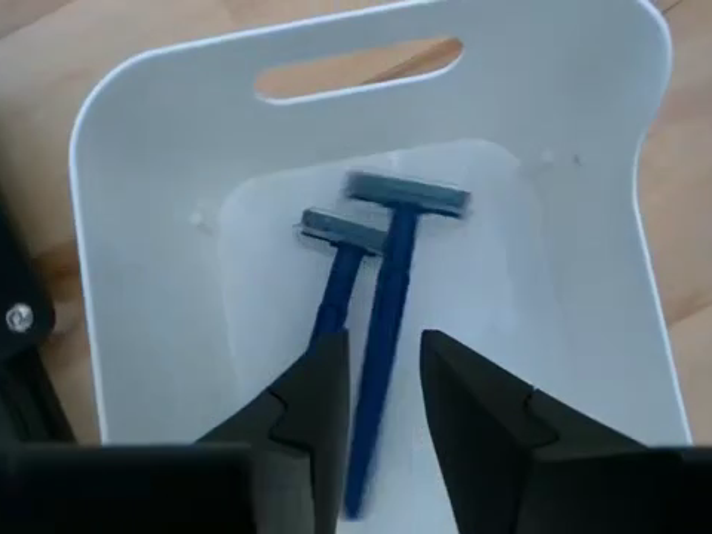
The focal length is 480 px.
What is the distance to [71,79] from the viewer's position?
0.640 ft

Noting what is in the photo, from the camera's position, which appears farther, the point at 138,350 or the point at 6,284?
the point at 6,284

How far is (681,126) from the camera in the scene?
19.2 centimetres

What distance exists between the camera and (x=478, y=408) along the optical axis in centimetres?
7.1

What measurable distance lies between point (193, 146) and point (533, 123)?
113 mm

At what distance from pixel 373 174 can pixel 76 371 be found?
0.141m

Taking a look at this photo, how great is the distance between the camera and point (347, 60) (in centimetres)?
19.5

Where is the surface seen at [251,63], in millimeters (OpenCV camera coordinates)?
(-26, -51, 121)

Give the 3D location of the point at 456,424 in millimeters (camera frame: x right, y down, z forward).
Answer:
(17, 27, 81)

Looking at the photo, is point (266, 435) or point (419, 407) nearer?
point (266, 435)

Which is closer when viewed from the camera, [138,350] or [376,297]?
[138,350]

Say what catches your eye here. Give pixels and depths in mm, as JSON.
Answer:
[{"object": "white bin", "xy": [608, 223], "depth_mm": 144}]

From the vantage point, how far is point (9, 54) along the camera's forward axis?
0.196 meters

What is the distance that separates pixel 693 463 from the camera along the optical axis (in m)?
0.035

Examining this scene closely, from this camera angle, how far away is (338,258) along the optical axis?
179mm

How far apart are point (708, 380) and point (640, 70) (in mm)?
130

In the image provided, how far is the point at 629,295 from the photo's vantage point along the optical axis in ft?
0.456

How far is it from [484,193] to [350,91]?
72 millimetres
